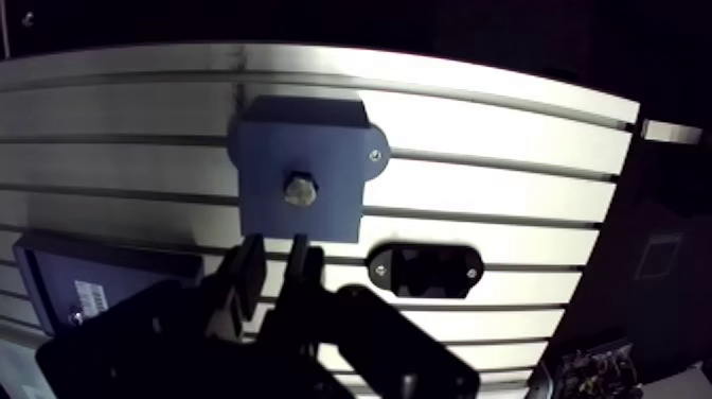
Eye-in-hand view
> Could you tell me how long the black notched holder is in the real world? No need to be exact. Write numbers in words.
one hundred four millimetres
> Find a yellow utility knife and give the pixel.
can't see any yellow utility knife
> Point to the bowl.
not in the image
